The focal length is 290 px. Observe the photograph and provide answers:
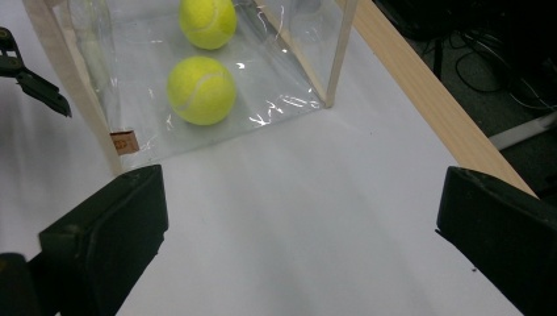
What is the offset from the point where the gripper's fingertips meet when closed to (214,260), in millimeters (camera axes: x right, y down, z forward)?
(-63, 80, 136)

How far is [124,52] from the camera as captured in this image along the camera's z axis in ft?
1.108

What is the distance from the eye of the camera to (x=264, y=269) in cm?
25.1

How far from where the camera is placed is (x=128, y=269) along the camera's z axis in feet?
0.221

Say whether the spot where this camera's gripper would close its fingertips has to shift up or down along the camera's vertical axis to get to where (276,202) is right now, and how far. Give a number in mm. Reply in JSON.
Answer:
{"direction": "down", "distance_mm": 35}

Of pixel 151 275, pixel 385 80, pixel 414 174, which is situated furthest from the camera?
pixel 385 80

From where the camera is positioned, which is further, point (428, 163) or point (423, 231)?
point (428, 163)

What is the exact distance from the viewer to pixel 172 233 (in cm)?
25.2

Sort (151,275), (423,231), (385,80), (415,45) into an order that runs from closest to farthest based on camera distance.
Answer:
(151,275) < (423,231) < (385,80) < (415,45)

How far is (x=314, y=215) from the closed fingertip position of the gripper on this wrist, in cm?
17.9

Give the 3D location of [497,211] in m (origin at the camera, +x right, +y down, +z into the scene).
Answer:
(0.055, 0.013, 0.070)

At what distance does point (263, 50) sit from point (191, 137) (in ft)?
0.522

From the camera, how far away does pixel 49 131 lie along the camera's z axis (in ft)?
0.904

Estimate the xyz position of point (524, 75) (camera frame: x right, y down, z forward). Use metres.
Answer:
(1.247, -0.416, 1.425)

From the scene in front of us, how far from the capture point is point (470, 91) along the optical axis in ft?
4.443

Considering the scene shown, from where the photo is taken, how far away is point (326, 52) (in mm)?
328

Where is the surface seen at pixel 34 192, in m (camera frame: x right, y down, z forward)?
(-0.213, 0.030, 0.248)

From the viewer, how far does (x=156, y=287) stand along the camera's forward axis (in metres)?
0.231

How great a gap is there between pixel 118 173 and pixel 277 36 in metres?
0.266

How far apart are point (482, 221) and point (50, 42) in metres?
0.210

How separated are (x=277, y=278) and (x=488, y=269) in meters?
0.200

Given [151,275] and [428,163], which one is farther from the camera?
[428,163]

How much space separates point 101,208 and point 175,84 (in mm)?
225

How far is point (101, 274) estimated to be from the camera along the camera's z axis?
58 mm

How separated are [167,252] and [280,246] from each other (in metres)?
0.099

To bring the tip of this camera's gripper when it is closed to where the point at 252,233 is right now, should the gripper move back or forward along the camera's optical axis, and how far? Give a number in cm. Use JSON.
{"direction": "forward", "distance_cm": 15.2}

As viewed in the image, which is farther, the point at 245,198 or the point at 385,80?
the point at 385,80
